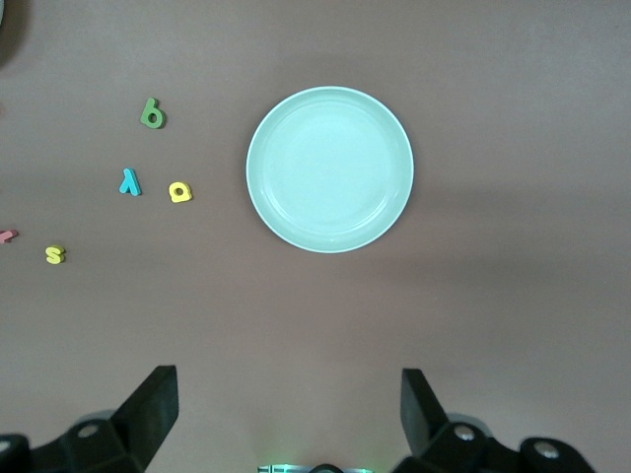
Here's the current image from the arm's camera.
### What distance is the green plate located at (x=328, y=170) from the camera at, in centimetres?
Approx. 47.4 centimetres.

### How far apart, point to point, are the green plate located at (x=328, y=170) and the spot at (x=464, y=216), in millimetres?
Approx. 185 millimetres.

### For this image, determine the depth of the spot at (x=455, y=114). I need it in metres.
Approx. 0.452 metres.

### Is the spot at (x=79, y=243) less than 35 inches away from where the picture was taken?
Yes.

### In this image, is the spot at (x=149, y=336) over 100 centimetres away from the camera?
No.

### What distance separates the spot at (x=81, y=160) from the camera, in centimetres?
Approx. 47.9 centimetres.

